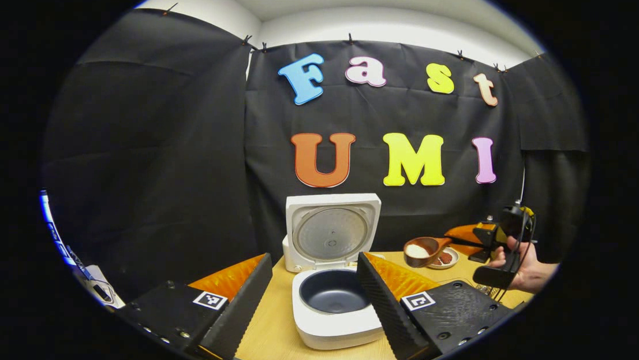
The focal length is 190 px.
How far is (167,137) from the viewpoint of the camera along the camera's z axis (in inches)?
20.57

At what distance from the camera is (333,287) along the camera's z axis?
0.466m

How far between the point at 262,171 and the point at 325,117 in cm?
45.0

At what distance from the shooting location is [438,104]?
764mm

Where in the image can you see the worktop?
(276, 336)

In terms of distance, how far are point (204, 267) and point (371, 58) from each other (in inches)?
58.75

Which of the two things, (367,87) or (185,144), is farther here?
(367,87)

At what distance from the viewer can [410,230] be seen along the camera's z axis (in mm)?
854

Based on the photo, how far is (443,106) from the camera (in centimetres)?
75.8

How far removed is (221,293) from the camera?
0.075 metres

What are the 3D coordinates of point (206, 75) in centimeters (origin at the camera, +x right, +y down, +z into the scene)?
(-53.6, -55.4, 61.4)

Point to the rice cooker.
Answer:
[333, 311]

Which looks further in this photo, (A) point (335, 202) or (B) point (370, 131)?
(B) point (370, 131)

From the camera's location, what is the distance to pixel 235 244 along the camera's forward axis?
823 millimetres

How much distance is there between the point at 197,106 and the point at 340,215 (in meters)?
0.772

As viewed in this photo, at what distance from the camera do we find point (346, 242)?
46.9 cm

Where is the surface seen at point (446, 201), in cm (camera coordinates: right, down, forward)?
(67.8, 13.8, 81.2)

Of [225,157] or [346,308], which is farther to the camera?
[225,157]

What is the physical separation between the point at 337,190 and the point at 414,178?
1.314ft
